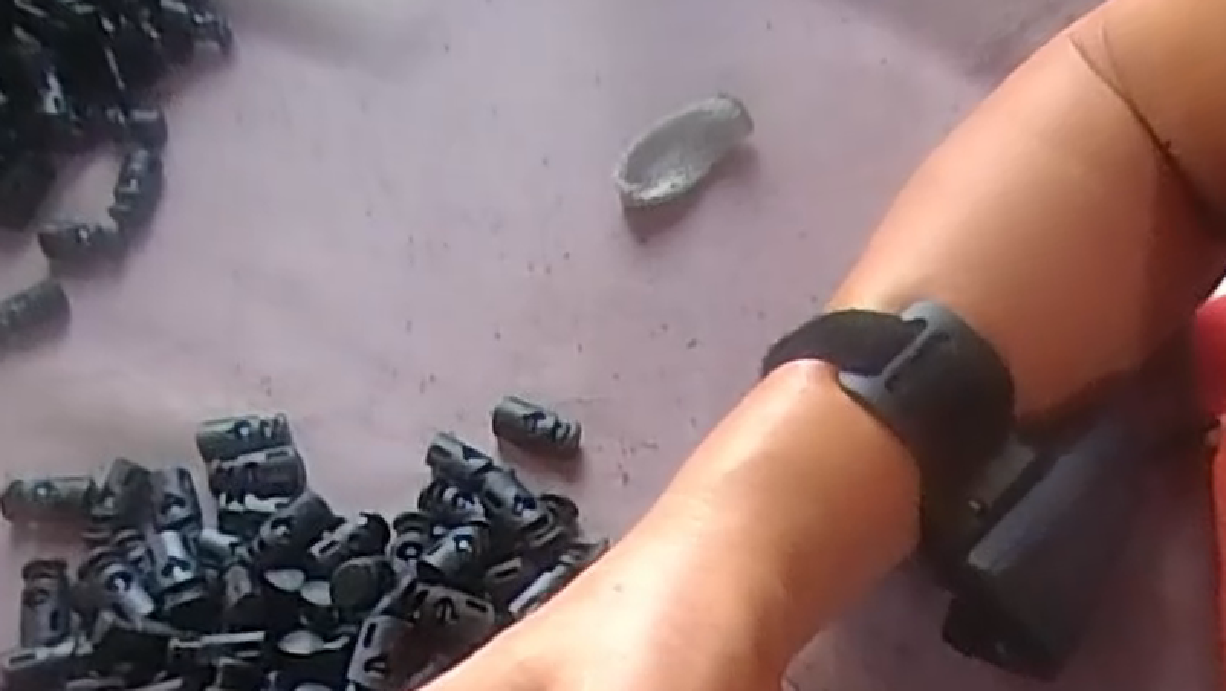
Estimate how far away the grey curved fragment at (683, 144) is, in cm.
42.1
